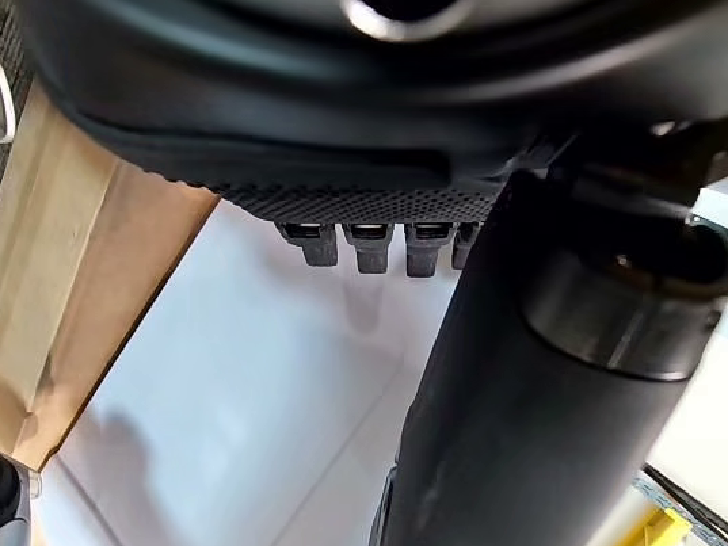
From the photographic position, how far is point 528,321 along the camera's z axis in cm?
6.2

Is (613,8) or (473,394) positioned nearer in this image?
(613,8)

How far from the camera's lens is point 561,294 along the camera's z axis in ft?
0.191

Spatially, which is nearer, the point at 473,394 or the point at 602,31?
the point at 602,31

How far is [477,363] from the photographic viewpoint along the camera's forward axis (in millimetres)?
70

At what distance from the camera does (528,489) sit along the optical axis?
7.1 cm

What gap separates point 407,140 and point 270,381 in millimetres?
211

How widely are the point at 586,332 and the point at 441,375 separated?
0.094ft

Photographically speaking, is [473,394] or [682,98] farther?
[473,394]

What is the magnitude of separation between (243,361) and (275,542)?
104mm

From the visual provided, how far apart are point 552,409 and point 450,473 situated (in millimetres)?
26

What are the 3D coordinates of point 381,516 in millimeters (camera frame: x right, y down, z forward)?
(4, 64, 103)

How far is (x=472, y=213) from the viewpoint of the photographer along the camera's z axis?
89 mm

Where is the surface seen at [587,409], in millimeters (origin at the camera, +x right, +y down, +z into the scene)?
(36, 22, 62)

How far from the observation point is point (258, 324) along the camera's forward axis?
25.9 cm

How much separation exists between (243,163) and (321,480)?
0.604 ft

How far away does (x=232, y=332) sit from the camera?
274mm

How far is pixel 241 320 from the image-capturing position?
0.885 ft

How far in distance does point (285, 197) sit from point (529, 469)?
69mm

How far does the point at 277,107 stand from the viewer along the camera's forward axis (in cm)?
5.7

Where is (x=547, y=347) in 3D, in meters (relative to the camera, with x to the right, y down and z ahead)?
(0.028, 0.012, 0.061)
